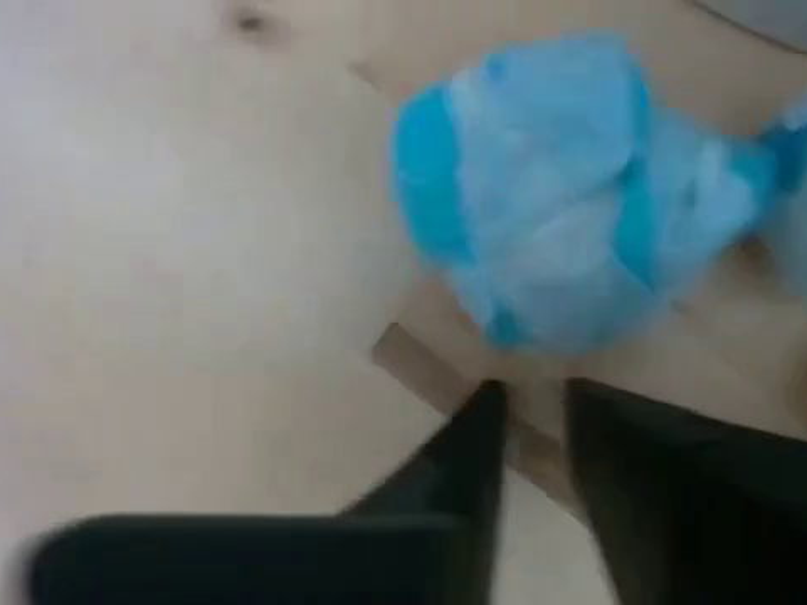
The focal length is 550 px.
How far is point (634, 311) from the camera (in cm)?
8.0
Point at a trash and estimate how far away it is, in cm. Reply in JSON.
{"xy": [577, 199], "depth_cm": 6.8}
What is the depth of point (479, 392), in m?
0.096
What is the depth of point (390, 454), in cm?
10.8
